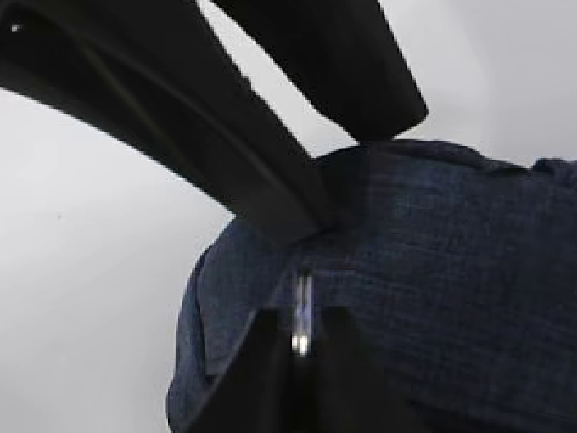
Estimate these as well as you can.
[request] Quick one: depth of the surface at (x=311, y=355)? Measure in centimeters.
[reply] around 10.4 centimeters
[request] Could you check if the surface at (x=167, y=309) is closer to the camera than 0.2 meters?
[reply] no
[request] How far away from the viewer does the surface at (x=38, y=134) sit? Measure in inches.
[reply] around 16.1 inches
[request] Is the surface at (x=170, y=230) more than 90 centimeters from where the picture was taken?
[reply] no
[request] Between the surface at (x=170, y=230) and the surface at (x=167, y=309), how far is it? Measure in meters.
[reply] around 0.038 meters
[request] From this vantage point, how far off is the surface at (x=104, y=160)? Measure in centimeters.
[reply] around 40.3 centimeters
